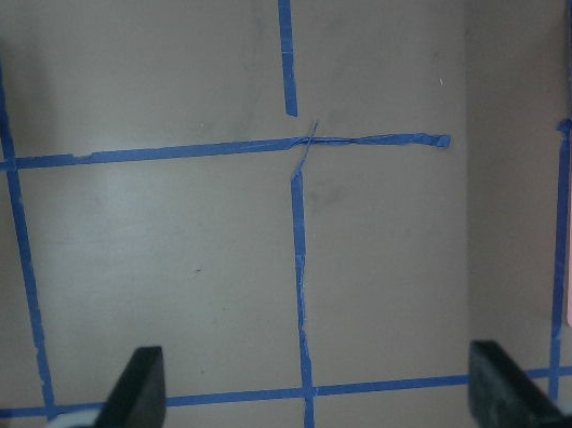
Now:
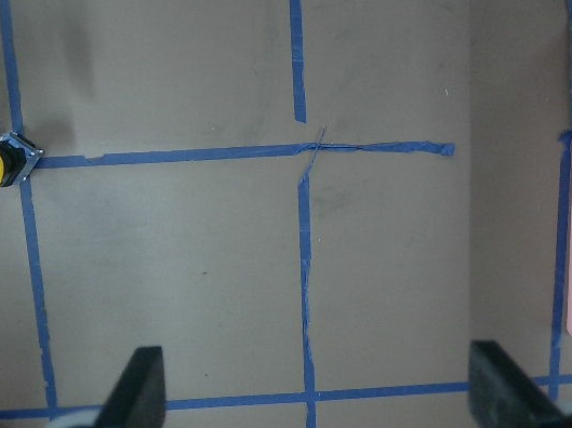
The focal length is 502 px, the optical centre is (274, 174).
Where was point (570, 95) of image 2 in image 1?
[569, 83]
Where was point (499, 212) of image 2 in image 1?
[496, 204]
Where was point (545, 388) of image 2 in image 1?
[545, 384]
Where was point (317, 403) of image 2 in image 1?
[315, 398]
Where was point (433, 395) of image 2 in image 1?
[431, 388]
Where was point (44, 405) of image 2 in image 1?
[42, 404]
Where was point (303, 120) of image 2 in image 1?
[294, 114]
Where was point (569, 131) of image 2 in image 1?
[568, 120]
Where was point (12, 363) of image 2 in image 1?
[8, 363]
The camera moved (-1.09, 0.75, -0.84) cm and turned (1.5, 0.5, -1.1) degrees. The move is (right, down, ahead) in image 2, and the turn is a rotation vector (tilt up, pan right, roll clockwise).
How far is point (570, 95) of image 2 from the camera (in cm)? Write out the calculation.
Same point in image 1: (569, 83)
Lens distortion: small
With the camera's turn undone = (569, 83) rotated by (-1.5, -0.5, 1.1) degrees = (563, 103)
Parallax in y = 103 - 95 = 8 px, too small to triangulate
Depth ≈ 43.8 cm
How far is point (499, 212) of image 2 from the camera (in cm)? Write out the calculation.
Same point in image 1: (496, 204)
Lens distortion: small
With the camera's turn undone = (496, 204) rotated by (-1.5, -0.5, 1.1) degrees = (490, 221)
Parallax in x = 490 - 499 = -9 px, too small to triangulate
Depth ≈ 45.4 cm
